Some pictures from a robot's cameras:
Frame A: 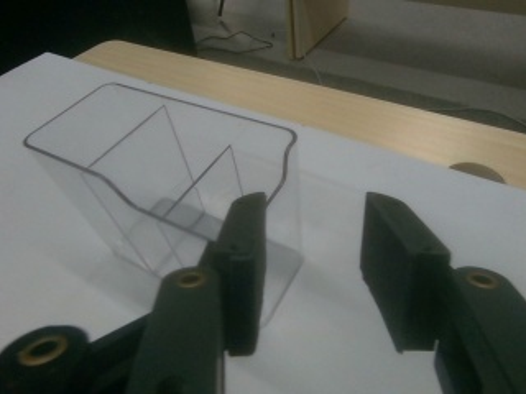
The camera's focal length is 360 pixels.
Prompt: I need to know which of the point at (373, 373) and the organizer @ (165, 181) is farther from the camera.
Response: I'd go with the organizer @ (165, 181).

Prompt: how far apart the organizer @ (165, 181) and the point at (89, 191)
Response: They're about 50 mm apart.

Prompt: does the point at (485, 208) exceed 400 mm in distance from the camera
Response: no

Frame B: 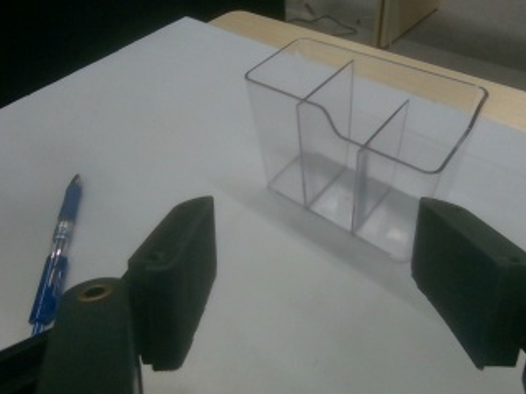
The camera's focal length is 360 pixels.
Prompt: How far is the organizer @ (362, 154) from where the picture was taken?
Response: About 189 mm.

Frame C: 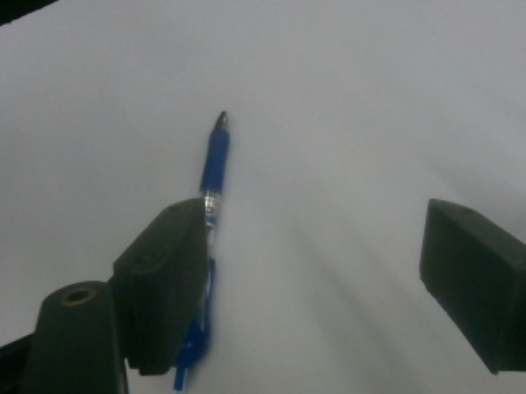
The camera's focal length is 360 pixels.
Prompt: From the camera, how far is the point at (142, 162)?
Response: Close to 217 mm.

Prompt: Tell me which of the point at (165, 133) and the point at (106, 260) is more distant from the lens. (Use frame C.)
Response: Probably the point at (165, 133).

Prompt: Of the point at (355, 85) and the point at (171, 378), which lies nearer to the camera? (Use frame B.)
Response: The point at (171, 378), I think.

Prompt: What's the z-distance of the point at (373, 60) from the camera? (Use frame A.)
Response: Maybe 1713 mm.

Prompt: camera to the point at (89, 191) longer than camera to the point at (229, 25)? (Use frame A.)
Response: no

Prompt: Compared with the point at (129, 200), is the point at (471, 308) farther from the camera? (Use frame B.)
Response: no

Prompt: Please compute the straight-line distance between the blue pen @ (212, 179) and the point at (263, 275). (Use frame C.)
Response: Estimated: 58 mm.

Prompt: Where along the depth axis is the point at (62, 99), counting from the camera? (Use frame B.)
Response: Maybe 428 mm.

